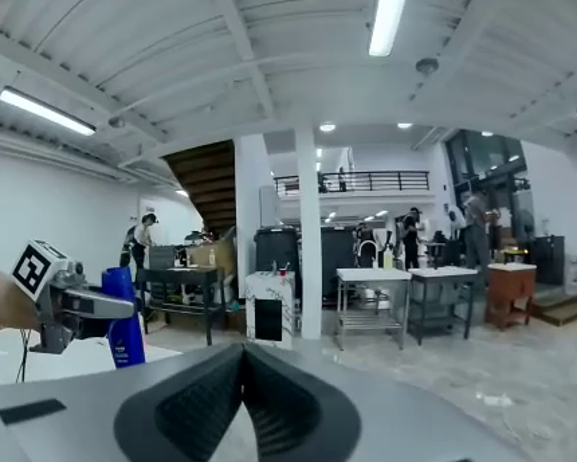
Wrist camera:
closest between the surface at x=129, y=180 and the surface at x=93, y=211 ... the surface at x=93, y=211
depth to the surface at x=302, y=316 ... 7 feet
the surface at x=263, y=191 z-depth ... 12 feet
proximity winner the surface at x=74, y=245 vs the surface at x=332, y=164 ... the surface at x=74, y=245
